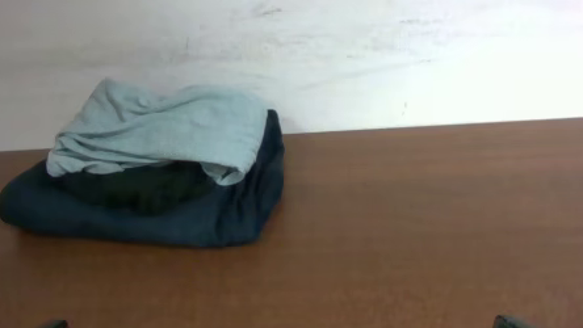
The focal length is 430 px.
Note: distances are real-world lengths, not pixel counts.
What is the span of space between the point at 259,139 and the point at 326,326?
0.715ft

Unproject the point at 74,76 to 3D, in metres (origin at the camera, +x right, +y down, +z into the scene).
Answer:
(-0.306, -0.122, 0.601)

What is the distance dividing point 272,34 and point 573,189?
0.396 m

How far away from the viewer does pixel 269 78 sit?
0.597 meters

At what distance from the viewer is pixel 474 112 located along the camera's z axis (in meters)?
0.613

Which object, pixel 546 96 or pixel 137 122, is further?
pixel 546 96

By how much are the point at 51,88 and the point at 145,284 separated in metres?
0.390

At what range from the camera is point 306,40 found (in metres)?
0.574

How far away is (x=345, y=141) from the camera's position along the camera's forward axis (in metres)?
0.596

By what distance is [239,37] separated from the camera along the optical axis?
574 mm

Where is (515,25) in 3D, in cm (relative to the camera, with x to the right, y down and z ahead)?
(28.8, -17.8, 56.1)

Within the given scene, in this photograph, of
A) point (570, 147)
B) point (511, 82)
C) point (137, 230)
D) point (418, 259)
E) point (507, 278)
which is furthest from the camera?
point (511, 82)

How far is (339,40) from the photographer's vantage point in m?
0.574

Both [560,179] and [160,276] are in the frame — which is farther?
[560,179]

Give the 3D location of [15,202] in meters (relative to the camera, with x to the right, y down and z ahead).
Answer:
(-0.282, 0.039, 0.426)

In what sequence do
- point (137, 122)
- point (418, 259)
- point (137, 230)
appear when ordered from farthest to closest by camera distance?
1. point (137, 122)
2. point (137, 230)
3. point (418, 259)

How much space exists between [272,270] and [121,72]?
15.29 inches

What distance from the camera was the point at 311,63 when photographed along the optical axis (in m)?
0.587

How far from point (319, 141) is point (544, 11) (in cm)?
32.9

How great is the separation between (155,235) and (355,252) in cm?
18.6

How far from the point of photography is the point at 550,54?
0.577m

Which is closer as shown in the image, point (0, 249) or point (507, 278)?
point (507, 278)

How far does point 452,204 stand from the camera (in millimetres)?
437
